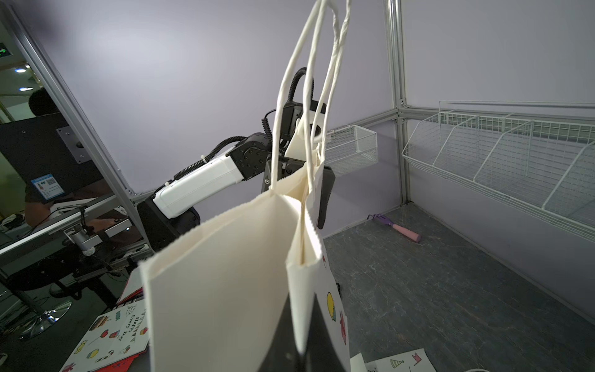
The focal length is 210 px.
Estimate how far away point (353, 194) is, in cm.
89.2
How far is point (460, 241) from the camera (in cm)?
69.5
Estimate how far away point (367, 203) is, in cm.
92.0
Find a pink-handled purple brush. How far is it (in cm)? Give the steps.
Pixel: (381, 217)
Edges: (370, 214), (420, 238)
Size in pixels = sqrt((420 - 370)^2 + (238 - 214)^2) = 55 px
Actual size: about 20.7 cm
Depth = focal length * actual size / size in pixels = 210 * 20.7 / 55 = 79.0 cm
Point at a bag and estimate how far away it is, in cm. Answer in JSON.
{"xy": [261, 334], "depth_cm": 6.8}
